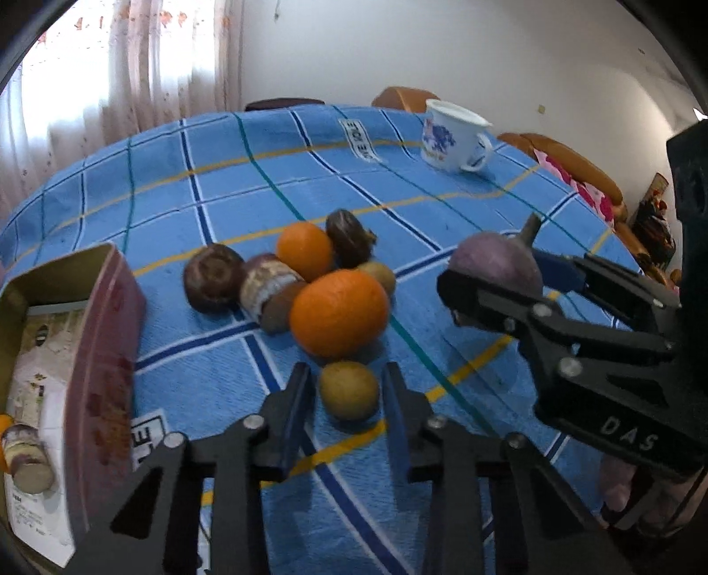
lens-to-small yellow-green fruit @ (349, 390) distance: 0.106 meters
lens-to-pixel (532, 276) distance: 0.096 meters
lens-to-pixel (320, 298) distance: 0.112 meters
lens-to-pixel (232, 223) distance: 0.201 meters
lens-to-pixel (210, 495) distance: 0.083 meters
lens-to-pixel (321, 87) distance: 1.758 meters
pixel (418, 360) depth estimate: 0.141 meters
